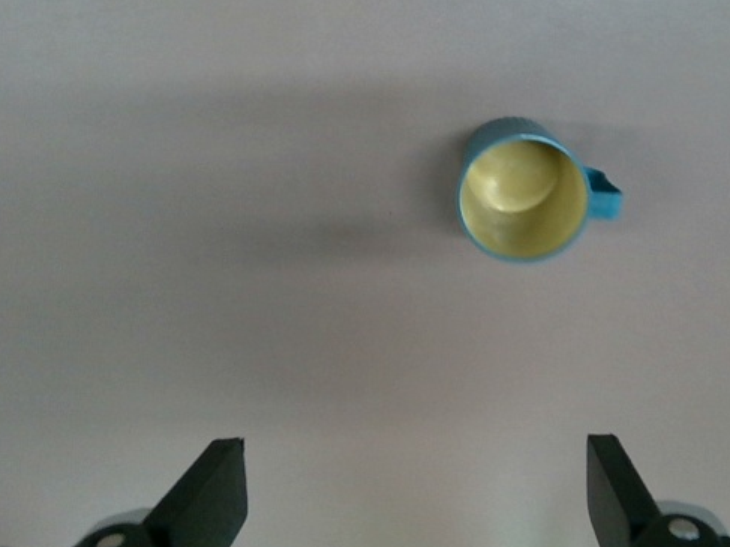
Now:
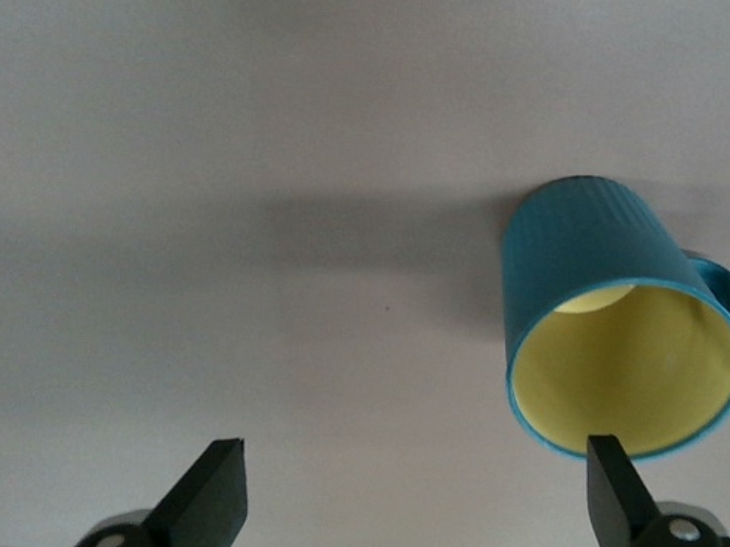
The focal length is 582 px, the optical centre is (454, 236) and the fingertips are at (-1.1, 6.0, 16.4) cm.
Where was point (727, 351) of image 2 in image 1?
[578, 190]
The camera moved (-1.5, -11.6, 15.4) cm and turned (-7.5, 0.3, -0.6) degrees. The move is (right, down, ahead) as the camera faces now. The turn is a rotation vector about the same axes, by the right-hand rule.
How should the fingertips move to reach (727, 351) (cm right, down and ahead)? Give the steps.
In image 1: (578, 190)
Lens distortion: small
Corrected for the turn = (578, 190) rotated by (7.5, -0.3, 0.6) degrees = (578, 114)
Disparity in y = 114 − 351 = -237 px
Pixels from centre = 114 − 236 = -122 px
Depth = (focal length × move down − pixels from centre × move ahead) / disparity = (582 × (-11.6) − (-122) × 15.4) / (-237) = (-6751.2 − (-1878.8)) / (-237) = -4872.4 / (-237) = 20.6 cm
Right of the camera = (x − centre x) × depth / focal length = (727 − 454) × 20.6 / 582 = 9.7 cm
Down from the camera = (y − centre y) × depth / focal length = (351 − 236) × 20.6 / 582 = 4.1 cm
Offset = (right, down, depth) − fingertips = (9.7, 4.1, 20.6) − (-1.1, 6.0, 16.4) = (10.8, -1.9, 4.2) cm
Between the fingers? no
